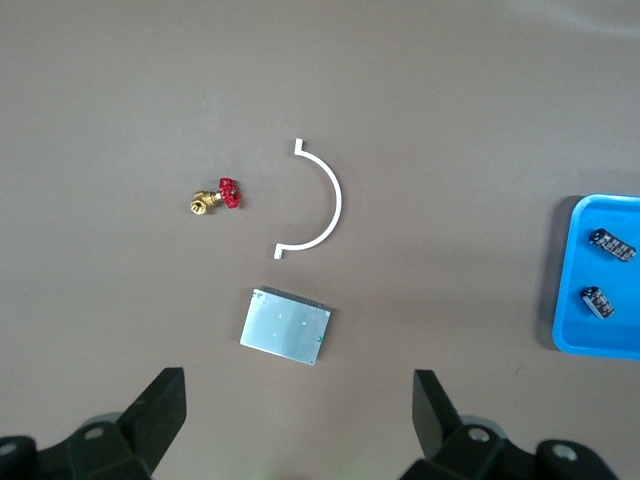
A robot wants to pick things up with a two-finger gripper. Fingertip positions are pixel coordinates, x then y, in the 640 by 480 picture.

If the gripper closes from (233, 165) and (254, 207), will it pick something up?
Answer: No

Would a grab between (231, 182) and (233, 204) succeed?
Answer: No

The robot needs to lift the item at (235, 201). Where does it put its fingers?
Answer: [[230, 173], [234, 213]]

